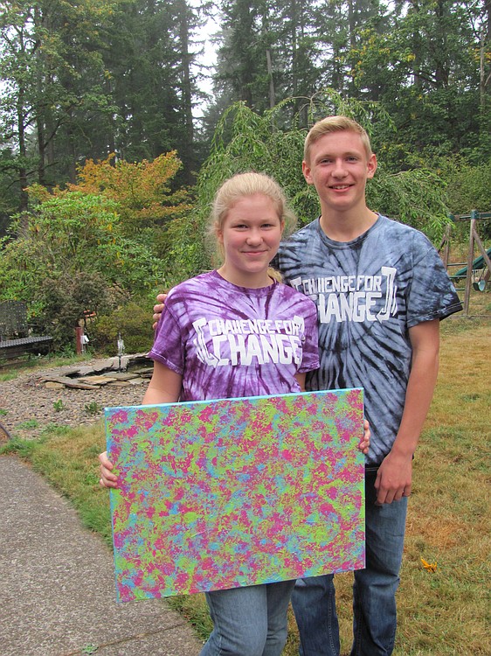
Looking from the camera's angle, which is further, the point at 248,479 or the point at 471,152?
the point at 471,152

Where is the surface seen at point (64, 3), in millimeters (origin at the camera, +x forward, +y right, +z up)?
(26828, -8111, 14522)

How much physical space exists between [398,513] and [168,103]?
36983mm

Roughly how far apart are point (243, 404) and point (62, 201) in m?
11.2

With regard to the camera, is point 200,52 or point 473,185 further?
point 200,52

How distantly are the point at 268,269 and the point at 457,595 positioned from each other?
1787mm

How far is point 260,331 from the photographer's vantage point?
5.40ft

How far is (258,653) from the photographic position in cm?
150

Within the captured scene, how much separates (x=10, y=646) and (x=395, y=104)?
28576 millimetres

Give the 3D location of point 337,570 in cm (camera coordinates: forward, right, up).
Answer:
(154, 24, -62)

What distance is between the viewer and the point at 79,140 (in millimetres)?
32531

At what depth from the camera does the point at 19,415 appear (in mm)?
6355

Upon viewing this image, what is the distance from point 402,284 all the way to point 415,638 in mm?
1491

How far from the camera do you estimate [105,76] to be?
29094 mm

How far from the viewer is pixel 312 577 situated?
1900mm

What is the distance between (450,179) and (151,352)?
20.2 metres

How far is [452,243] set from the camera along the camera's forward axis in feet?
57.7

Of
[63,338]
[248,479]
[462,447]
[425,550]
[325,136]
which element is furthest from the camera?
[63,338]

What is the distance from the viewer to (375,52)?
2492 centimetres

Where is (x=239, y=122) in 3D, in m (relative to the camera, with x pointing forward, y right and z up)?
(6.15, -0.06, 2.11)

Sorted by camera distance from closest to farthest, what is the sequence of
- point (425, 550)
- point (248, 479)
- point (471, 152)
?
1. point (248, 479)
2. point (425, 550)
3. point (471, 152)

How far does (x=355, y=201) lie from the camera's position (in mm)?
1769
